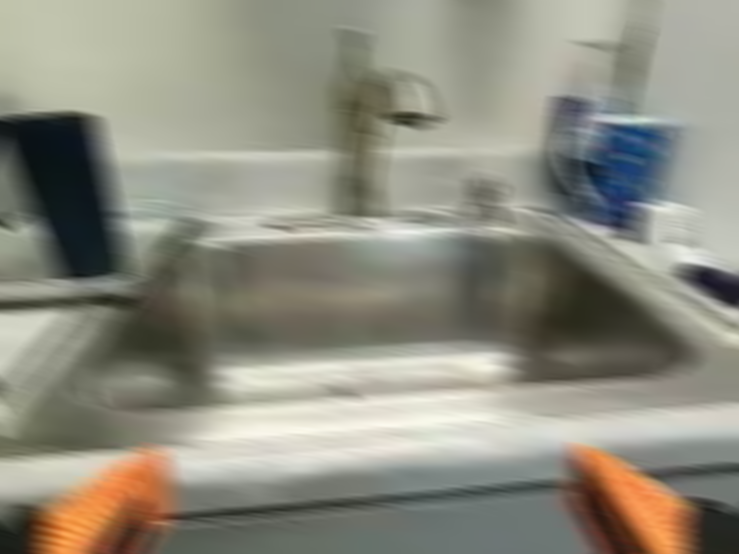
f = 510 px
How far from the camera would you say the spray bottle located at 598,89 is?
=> 30.4 inches.
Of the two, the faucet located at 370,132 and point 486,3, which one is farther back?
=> Point 486,3.
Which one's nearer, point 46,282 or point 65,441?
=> Point 65,441.
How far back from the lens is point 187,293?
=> 27.1 inches.
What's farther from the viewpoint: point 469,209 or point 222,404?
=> Point 469,209.
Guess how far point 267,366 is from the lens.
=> 29.6 inches.
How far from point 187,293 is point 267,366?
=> 6.2 inches.
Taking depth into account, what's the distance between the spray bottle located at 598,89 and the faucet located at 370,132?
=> 13.7 inches.
